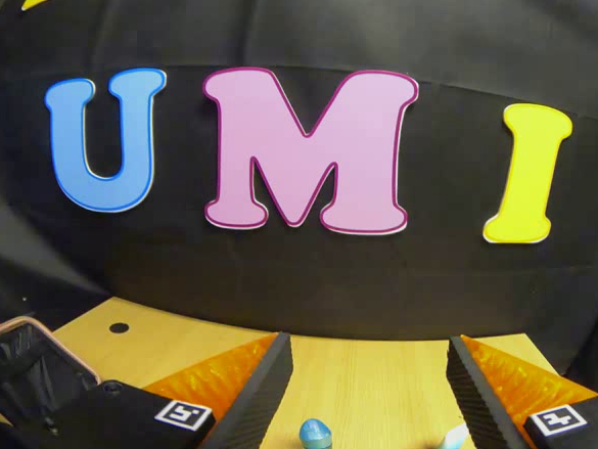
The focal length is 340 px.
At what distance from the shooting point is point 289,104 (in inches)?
20.68

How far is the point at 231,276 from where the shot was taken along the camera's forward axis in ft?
2.217

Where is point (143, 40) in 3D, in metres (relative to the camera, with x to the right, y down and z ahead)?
(-0.344, -0.400, 0.514)

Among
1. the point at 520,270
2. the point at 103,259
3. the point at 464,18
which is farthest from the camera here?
the point at 103,259

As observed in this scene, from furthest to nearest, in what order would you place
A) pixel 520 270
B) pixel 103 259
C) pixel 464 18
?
pixel 103 259, pixel 520 270, pixel 464 18

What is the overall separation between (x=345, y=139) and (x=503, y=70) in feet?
1.107

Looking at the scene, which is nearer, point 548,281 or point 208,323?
point 548,281

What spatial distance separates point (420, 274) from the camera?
60.6 cm

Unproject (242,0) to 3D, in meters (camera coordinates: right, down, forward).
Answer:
(-0.134, -0.463, 0.475)

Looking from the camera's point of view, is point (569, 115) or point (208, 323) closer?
point (569, 115)

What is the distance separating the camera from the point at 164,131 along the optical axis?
1.877ft

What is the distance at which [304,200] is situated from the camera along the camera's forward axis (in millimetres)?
579

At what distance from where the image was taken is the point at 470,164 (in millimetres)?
514

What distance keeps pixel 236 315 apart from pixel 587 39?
106.6cm

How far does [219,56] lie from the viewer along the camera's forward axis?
0.515 metres

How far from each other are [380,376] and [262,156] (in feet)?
1.749

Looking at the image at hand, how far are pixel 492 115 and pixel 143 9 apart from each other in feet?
2.469

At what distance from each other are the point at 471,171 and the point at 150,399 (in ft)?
1.929

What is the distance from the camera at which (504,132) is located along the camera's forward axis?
48.5cm

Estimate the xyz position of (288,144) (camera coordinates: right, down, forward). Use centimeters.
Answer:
(-2.0, -15.4, 54.7)

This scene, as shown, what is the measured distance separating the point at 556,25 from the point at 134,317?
1.269m

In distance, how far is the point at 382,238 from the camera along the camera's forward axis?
1.927 feet

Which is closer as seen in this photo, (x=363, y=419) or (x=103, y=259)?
(x=363, y=419)
